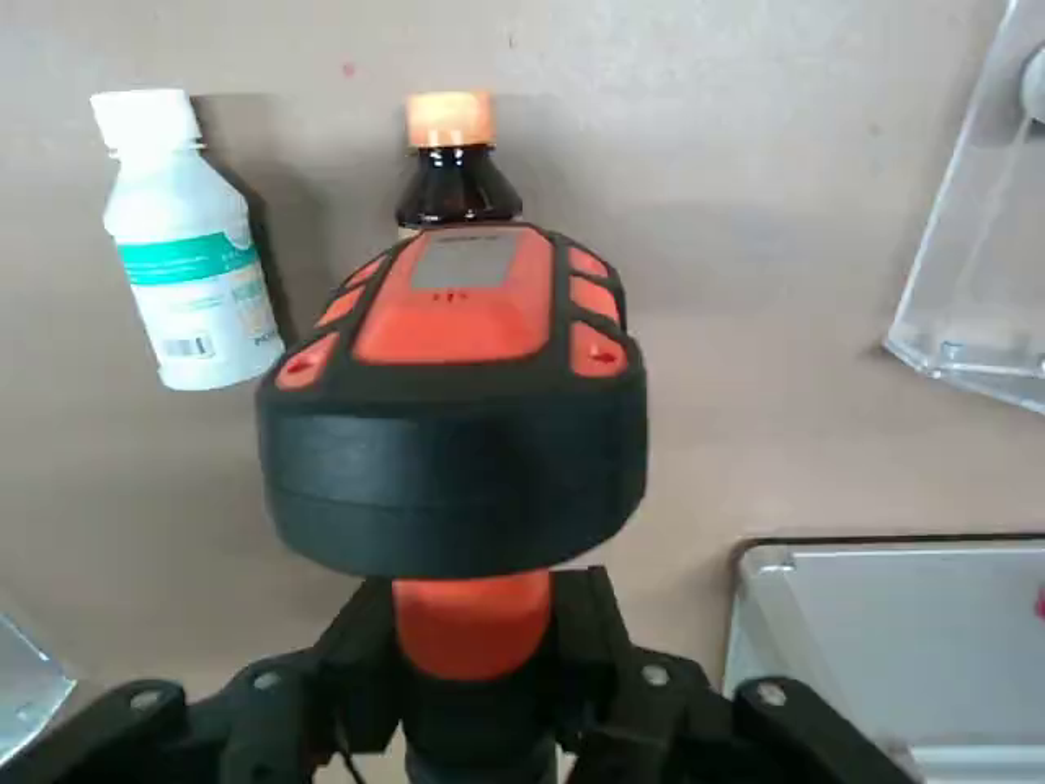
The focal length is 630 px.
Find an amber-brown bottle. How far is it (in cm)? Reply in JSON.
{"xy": [459, 187], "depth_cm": 20.6}
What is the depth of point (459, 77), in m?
0.222
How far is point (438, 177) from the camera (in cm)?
20.7
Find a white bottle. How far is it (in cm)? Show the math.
Location: (175, 219)
Edge pixels: (143, 91), (220, 386)
Apparent span = sqrt((220 - 143)^2 + (386 - 91)^2) = 305 px
Real span: about 9.8 cm
Distance = focal length * real span / apparent span = 630 * 9.8 / 305 = 20.2 cm
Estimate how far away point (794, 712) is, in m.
0.091
